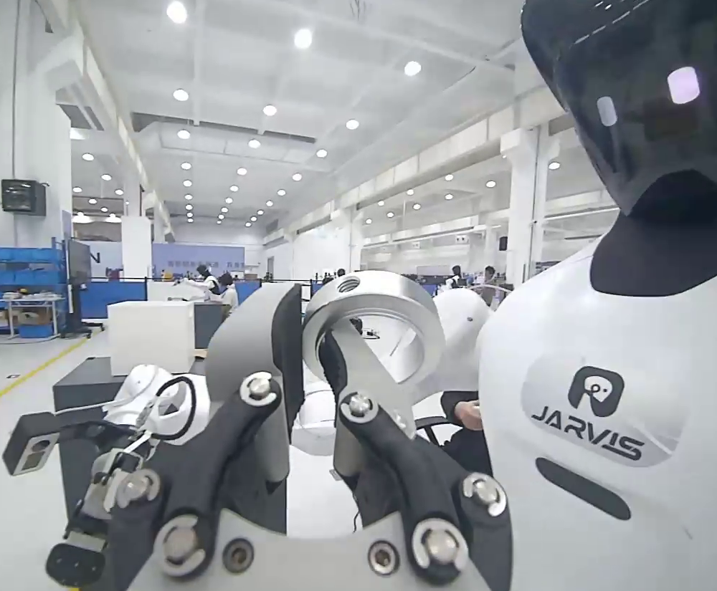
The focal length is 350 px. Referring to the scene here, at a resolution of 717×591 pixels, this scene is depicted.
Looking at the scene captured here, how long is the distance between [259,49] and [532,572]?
6429mm

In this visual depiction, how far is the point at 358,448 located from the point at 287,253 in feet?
25.225

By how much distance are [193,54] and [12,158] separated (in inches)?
125.22

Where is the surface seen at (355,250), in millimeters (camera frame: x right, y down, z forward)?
(-82, -1035, 8079)

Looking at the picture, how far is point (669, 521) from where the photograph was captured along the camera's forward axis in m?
0.200

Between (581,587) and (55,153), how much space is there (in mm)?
7334

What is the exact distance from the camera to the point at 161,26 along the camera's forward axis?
454.0 centimetres

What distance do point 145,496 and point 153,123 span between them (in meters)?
8.751

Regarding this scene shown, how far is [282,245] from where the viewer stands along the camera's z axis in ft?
25.028

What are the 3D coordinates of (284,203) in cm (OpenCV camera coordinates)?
(-176.6, -219.2, 817.4)

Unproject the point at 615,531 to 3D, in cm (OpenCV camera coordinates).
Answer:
(17.6, 16.1, 23.2)

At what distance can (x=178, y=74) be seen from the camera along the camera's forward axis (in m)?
5.446

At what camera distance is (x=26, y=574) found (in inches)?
43.65

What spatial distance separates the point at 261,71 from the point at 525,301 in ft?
21.529

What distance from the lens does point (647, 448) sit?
8.33 inches

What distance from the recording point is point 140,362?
1.060 meters

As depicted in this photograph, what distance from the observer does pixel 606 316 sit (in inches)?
10.67

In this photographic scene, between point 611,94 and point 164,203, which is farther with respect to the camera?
point 164,203

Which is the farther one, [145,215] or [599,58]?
[145,215]

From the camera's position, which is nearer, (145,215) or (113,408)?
(113,408)

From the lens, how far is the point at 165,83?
559.4cm

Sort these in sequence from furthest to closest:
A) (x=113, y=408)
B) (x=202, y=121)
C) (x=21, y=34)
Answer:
(x=202, y=121) → (x=21, y=34) → (x=113, y=408)

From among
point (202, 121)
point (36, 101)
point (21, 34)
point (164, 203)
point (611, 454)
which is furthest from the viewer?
point (164, 203)
